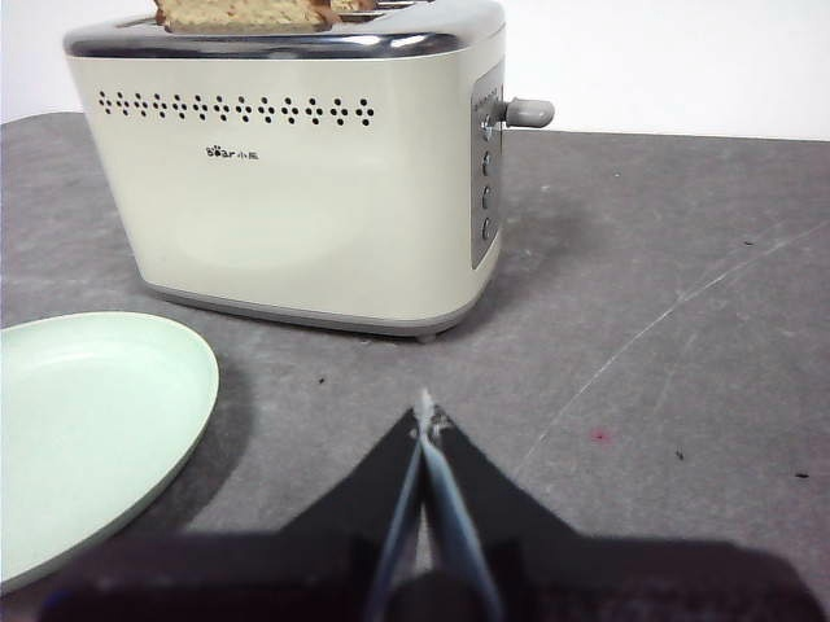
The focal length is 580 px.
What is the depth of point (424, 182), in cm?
30.7
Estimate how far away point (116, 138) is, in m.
0.340
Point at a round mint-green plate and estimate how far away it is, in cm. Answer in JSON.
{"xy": [108, 398], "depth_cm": 33.0}
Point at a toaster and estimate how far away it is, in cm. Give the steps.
Position in the image: (304, 174)
Endpoints: (305, 28), (326, 326)
Apparent size = sqrt((326 - 305)^2 + (326 - 28)^2) = 299 px
Physical size: about 17.2 cm
Distance from the camera = focal length * physical size / apparent size = 580 * 17.2 / 299 = 33.4 cm
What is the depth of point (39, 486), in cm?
27.7
